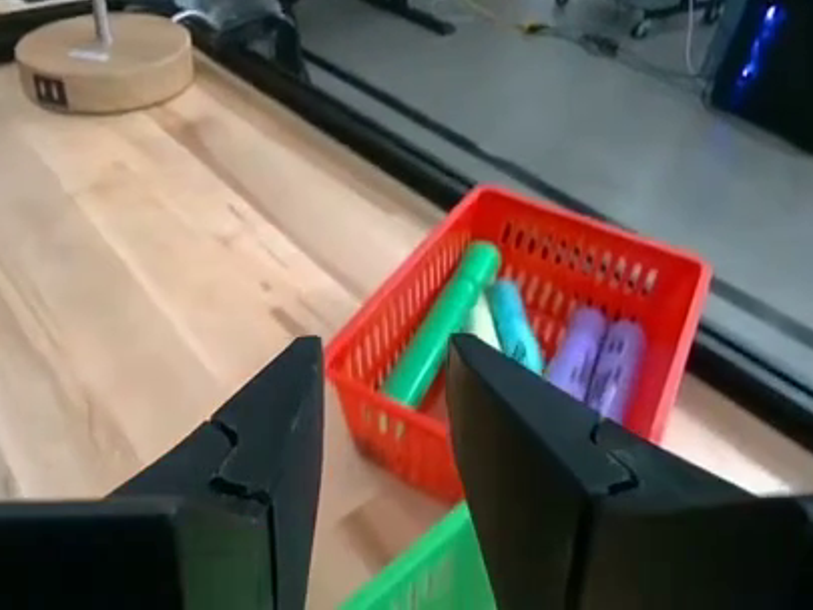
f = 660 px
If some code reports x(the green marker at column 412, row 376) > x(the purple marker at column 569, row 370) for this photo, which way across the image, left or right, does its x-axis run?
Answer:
left
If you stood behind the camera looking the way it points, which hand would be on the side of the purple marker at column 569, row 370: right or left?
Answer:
right
